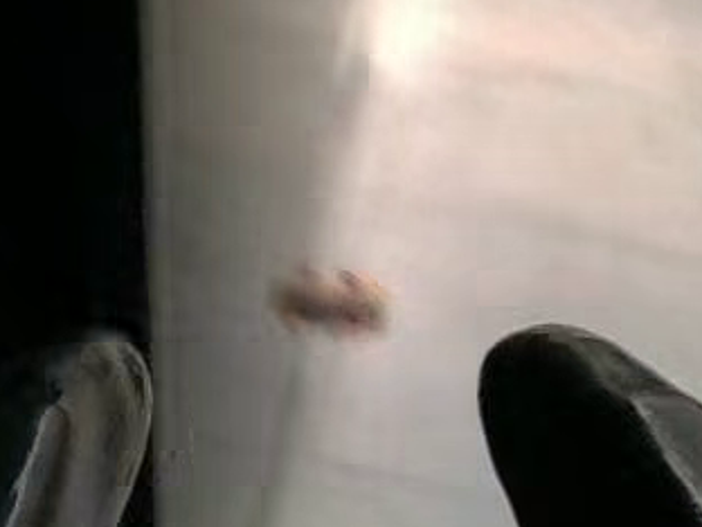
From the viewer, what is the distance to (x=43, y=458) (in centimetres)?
7.0

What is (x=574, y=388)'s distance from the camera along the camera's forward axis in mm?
90

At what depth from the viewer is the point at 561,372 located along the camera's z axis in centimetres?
9.3

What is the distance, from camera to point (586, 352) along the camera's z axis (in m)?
0.093

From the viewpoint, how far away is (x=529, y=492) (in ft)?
0.316

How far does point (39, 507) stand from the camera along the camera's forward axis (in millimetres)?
66

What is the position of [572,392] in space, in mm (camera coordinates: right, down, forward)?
(21, 13, 90)

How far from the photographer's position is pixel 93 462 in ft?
0.254

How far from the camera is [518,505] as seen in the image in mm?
102

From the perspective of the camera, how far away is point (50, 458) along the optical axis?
0.232 ft
